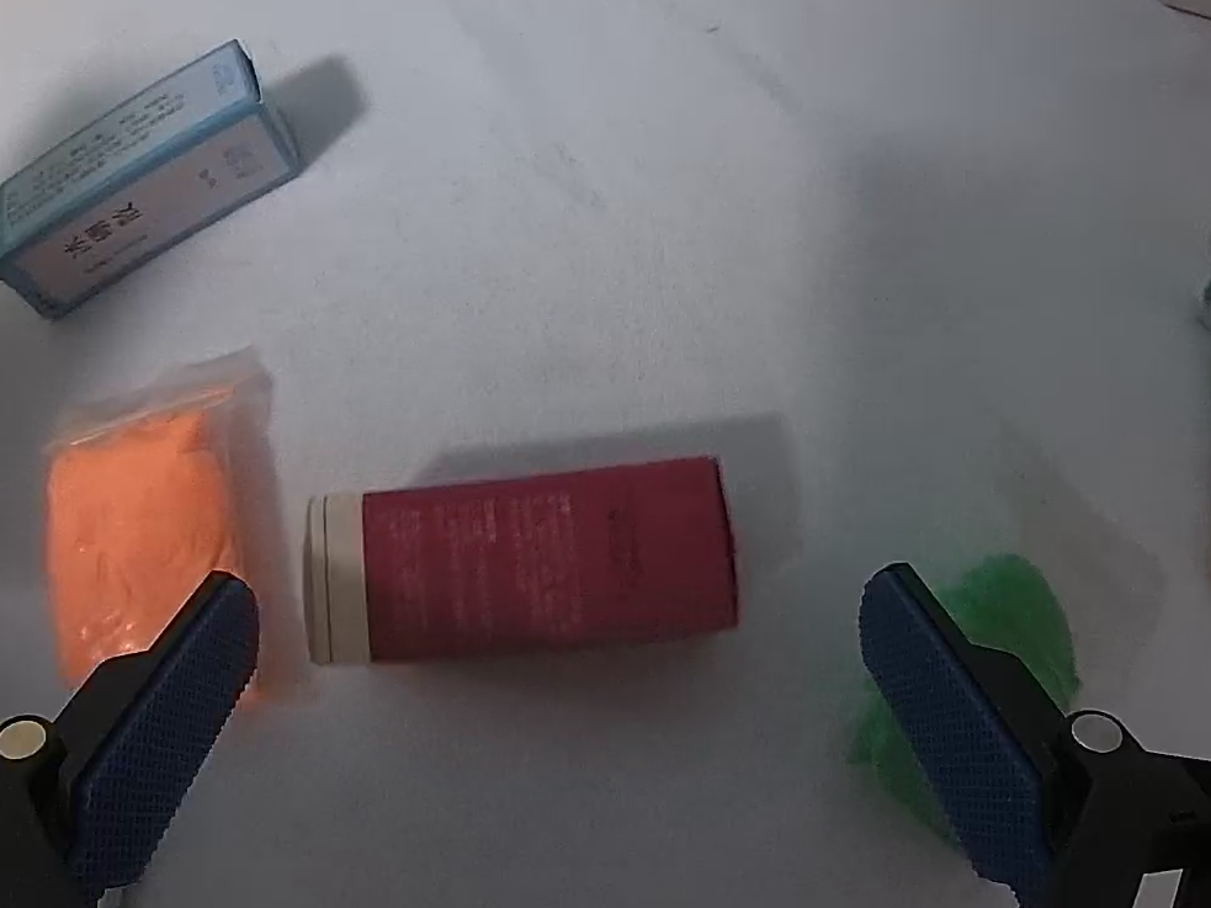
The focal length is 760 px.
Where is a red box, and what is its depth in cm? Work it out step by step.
Position in the image: (537, 561)
Endpoints: (508, 478), (527, 655)
Size in pixels = sqrt((527 - 508)^2 + (655 - 478)^2) = 178 px
Physical size: about 2.7 cm
Depth = focal length * physical size / size in pixels = 760 * 2.7 / 178 = 11.5 cm
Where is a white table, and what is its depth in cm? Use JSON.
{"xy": [673, 62], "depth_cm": 17.9}
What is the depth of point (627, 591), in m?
0.108
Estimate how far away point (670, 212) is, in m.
0.162
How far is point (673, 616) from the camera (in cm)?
10.7
